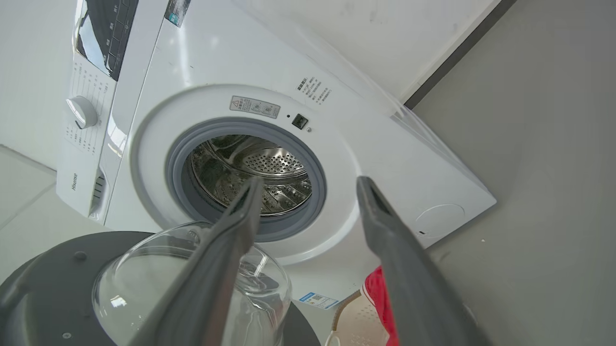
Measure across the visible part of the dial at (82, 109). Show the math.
Real span ~ 5.4 cm
Edge pixels: (76, 96), (90, 126)
Span in pixels = sqrt((90 - 76)**2 + (126 - 96)**2) = 33 px
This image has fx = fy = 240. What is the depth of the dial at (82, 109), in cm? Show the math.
Depth = focal length * real span / span in pixels = 240 * 5.4 / 33 = 39.3 cm
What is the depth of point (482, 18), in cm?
78.7
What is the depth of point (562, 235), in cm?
41.0
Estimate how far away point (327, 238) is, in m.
0.60
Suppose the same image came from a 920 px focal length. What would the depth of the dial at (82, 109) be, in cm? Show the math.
Depth = focal length * real span / span in pixels = 920 * 5.4 / 33 = 150.5 cm
